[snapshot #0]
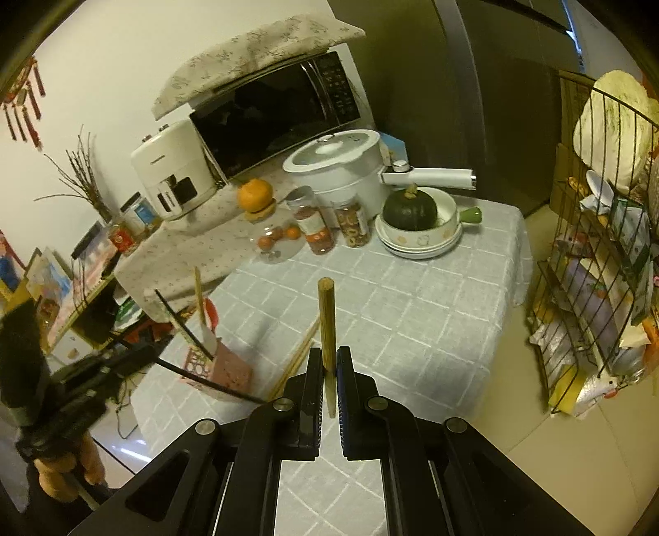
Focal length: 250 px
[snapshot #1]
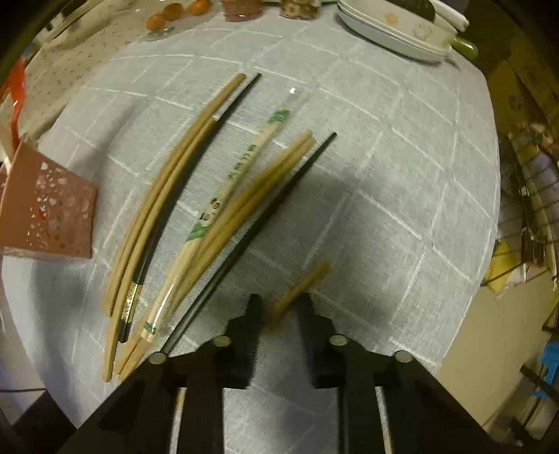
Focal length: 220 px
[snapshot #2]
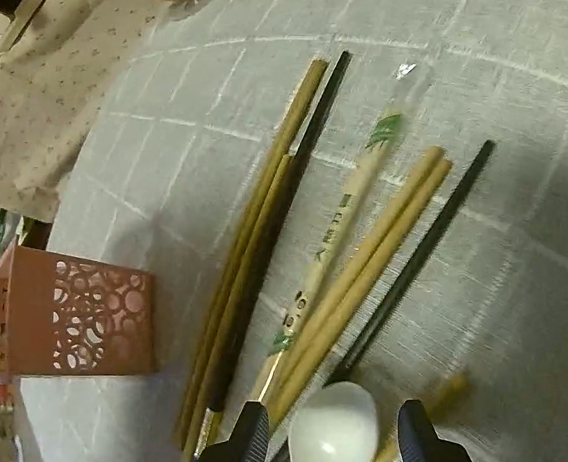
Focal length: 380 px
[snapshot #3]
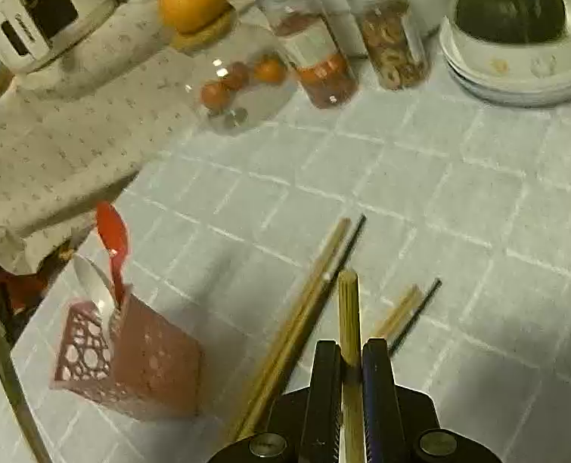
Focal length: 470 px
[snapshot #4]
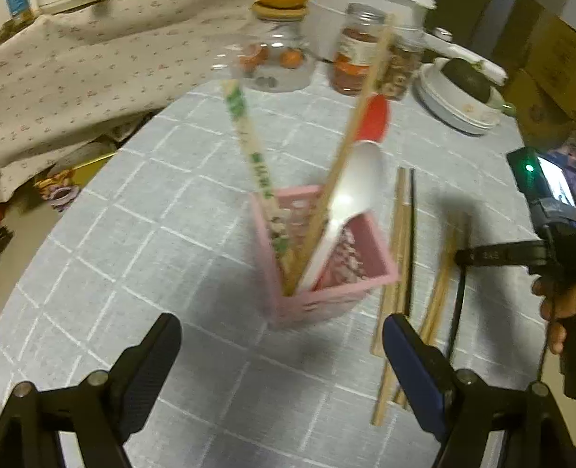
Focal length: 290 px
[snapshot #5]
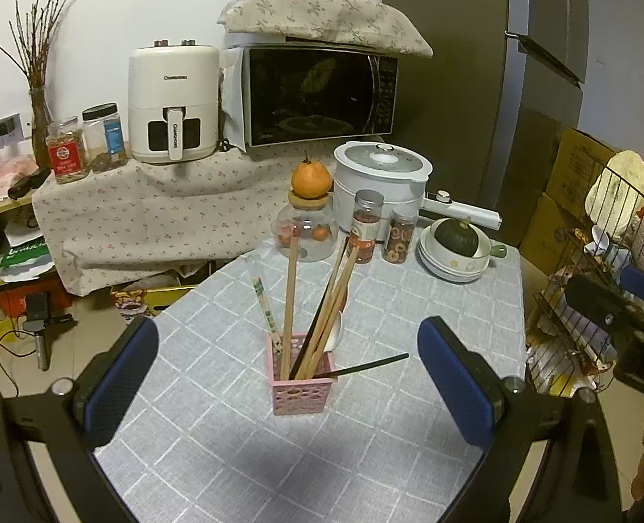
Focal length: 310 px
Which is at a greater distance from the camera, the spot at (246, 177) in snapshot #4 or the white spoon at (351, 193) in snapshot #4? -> The spot at (246, 177) in snapshot #4
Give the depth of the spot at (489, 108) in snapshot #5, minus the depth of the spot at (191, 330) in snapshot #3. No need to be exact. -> 307 millimeters
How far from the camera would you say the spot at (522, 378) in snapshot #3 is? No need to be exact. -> About 256 millimeters
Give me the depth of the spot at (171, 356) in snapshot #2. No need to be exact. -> About 214 millimeters
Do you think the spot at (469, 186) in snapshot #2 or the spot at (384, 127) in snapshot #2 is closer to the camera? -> The spot at (469, 186) in snapshot #2
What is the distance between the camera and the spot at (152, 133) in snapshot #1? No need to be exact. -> About 141 millimeters
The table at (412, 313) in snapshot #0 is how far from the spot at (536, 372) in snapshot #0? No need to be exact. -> About 401 millimeters
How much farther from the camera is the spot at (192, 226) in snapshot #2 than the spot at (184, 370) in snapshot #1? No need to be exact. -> 164 millimeters
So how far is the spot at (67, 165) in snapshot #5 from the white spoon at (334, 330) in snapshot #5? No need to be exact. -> About 680 millimeters
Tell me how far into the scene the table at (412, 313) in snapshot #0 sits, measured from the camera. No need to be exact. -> About 389 millimeters
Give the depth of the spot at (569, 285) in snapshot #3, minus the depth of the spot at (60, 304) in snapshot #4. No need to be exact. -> 59 millimeters
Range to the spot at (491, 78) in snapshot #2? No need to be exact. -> About 138 millimeters
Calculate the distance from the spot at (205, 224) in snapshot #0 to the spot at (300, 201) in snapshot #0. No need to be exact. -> About 431 millimeters
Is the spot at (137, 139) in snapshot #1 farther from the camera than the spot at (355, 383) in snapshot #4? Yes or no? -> No
